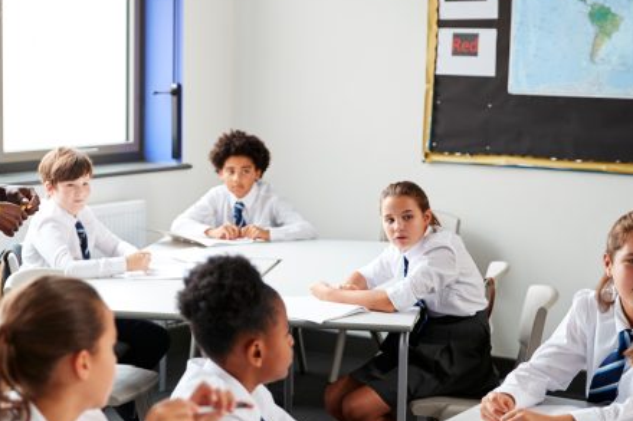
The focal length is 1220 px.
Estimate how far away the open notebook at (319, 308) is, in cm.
391.8
